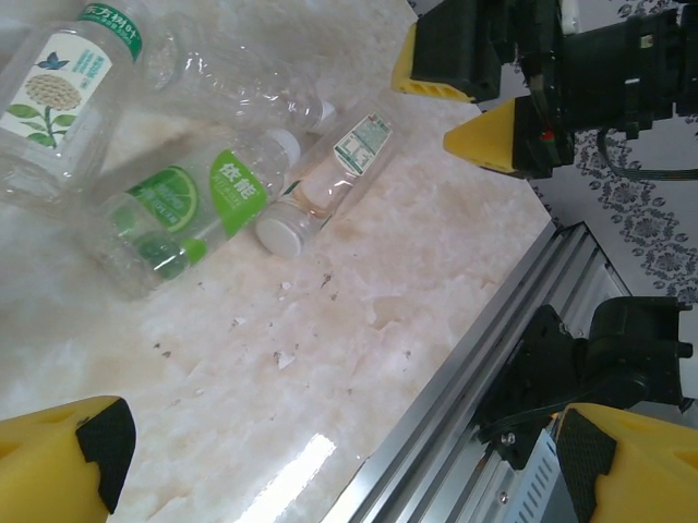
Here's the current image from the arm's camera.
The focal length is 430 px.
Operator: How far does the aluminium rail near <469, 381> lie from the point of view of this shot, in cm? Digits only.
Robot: 41.1
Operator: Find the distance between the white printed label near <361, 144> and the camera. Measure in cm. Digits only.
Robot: 34.8
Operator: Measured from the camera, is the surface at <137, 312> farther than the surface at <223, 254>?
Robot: No.
